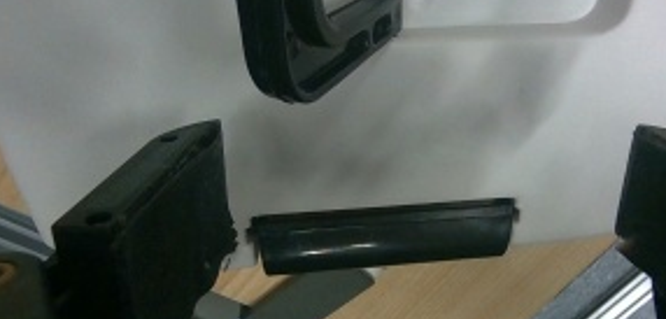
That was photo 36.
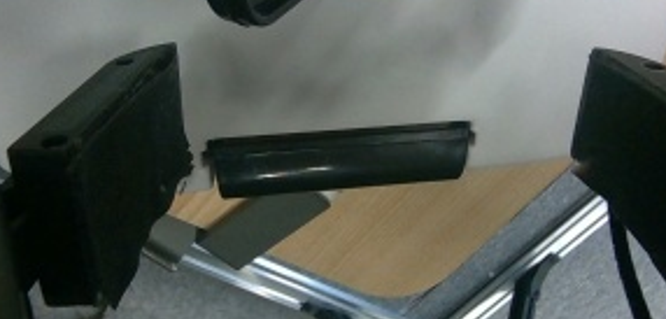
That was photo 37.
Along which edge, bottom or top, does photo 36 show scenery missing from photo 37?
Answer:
top
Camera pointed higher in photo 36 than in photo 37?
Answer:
yes
